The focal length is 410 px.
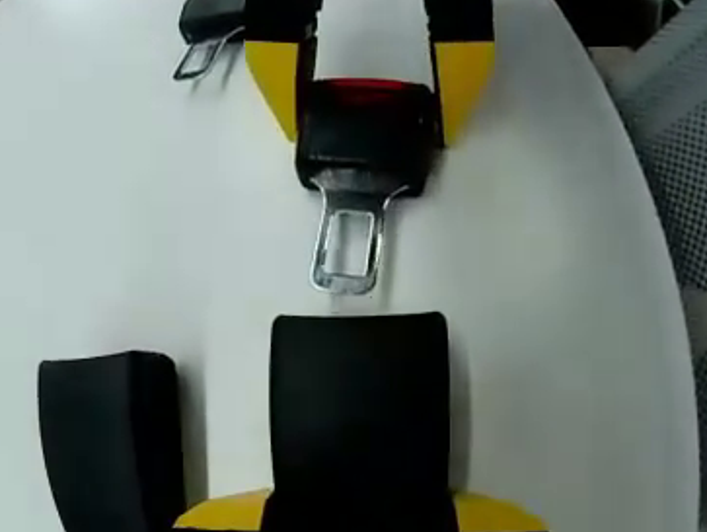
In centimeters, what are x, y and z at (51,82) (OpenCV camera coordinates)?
(-21.2, -13.4, 21.3)

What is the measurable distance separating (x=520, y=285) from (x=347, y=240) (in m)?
0.063

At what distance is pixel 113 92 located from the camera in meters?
0.194

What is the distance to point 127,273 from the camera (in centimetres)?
15.0

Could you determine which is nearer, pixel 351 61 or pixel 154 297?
pixel 154 297

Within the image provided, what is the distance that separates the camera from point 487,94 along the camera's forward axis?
16.5cm

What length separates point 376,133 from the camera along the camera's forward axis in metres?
0.139

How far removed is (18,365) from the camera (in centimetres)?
14.1

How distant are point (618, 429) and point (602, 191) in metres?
0.092

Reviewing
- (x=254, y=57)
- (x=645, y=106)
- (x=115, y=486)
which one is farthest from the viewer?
(x=645, y=106)

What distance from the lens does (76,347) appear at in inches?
5.54

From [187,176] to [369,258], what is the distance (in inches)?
3.42

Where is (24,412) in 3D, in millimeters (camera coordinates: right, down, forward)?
(-149, 62, 133)

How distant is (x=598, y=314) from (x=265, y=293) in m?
0.119

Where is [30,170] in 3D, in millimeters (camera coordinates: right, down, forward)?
(-189, -60, 182)

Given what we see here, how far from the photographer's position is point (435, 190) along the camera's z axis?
0.491ft

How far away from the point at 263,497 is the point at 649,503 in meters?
0.132

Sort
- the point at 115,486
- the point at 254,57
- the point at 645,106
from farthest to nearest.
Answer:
1. the point at 645,106
2. the point at 254,57
3. the point at 115,486

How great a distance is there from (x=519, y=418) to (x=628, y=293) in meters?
0.064

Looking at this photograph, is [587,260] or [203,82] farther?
[203,82]

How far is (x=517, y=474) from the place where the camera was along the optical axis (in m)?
0.112

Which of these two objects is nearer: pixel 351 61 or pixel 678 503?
pixel 678 503

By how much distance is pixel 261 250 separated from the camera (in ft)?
0.482
